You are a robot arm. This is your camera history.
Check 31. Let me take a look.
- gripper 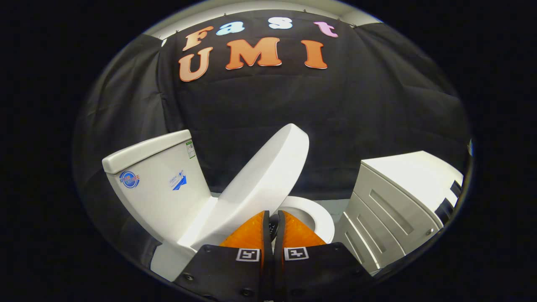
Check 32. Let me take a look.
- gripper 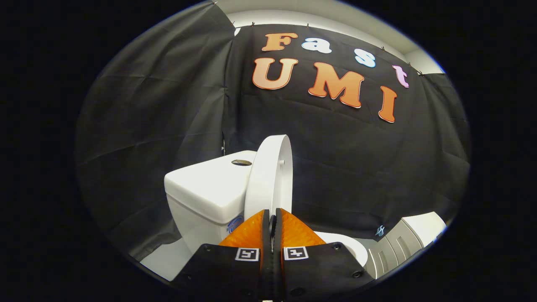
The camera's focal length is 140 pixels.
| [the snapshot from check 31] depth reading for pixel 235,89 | 0.875 metres |
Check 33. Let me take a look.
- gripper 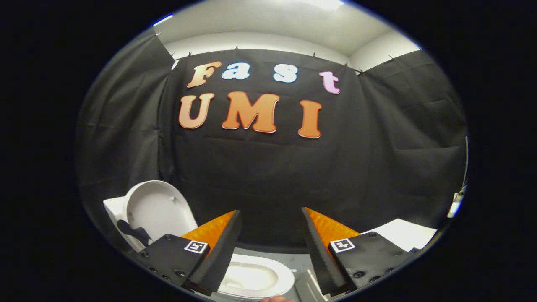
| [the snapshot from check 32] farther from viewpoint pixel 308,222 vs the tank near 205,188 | pixel 308,222 |
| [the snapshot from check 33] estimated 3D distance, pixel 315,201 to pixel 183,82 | 1.863 metres |
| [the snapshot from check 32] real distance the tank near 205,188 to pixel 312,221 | 1.225 metres |
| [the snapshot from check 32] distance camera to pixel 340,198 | 0.954 metres |
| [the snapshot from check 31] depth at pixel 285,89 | 0.855 metres |
